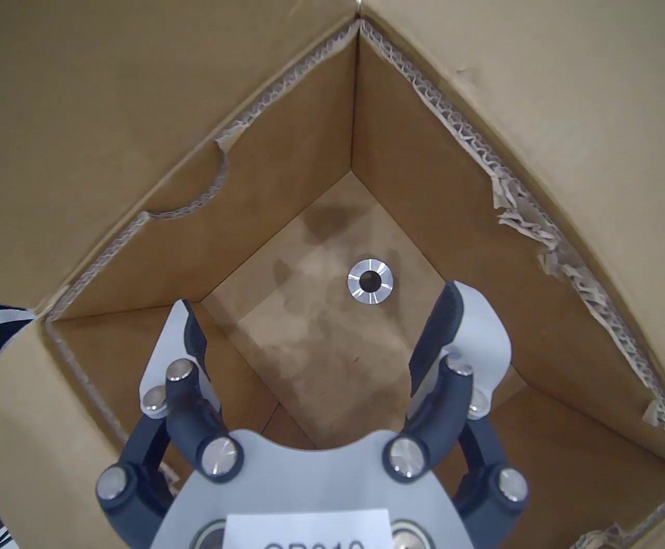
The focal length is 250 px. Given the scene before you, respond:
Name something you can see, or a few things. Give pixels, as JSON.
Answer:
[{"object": "small metal ring", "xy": [369, 281]}]

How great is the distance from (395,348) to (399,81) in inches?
8.99

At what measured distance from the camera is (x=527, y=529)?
5.28 inches

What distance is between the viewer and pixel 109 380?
0.141m

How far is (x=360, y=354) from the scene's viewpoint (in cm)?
26.6

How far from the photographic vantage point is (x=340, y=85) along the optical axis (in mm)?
145

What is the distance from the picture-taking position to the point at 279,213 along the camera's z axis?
0.237 metres

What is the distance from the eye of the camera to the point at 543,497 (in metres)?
0.144

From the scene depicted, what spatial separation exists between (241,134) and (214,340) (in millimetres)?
197

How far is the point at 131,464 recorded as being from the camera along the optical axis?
0.067 metres

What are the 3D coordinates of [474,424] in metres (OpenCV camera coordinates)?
(0.045, 0.044, 0.074)

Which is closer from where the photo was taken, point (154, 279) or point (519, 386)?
point (154, 279)

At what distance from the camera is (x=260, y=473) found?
5.3cm

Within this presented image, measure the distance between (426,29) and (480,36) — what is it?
24mm

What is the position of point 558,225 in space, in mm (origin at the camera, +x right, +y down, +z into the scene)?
(104, -23, 106)

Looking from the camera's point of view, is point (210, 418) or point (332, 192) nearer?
point (210, 418)

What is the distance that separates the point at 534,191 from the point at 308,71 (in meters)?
0.122

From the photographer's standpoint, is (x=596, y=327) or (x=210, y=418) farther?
(x=596, y=327)
